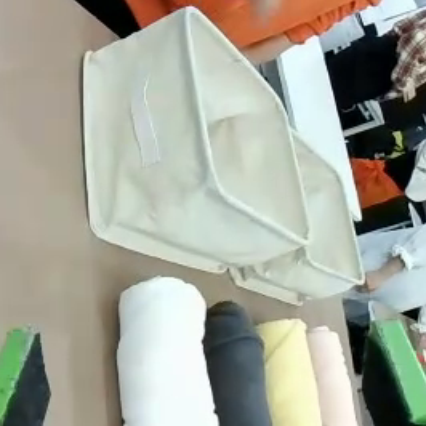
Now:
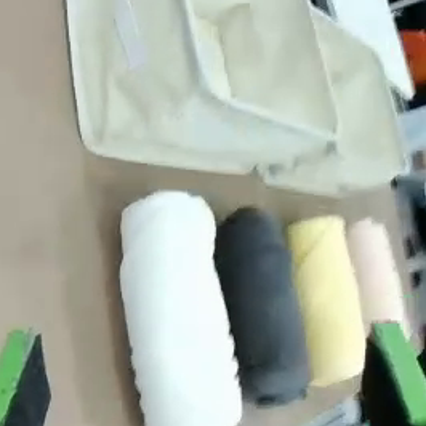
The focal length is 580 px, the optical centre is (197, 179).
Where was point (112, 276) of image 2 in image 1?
[110, 354]
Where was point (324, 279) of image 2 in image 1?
[288, 375]
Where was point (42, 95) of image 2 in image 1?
[59, 179]
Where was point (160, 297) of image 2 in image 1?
[158, 371]
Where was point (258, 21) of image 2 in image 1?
[240, 134]
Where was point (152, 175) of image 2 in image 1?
[148, 265]
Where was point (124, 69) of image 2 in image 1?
[135, 164]
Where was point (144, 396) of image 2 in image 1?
out of view
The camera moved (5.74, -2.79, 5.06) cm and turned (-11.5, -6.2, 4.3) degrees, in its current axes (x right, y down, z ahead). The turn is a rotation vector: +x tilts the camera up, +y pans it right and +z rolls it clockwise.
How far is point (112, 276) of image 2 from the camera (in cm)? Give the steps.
Same point in image 1: (110, 354)
Lens distortion: too large to triangulate
Depth by eye ≈ 49.4 cm
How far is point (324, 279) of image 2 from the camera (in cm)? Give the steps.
Same point in image 1: (288, 375)
Lens distortion: too large to triangulate
Depth by eye ≈ 70.7 cm
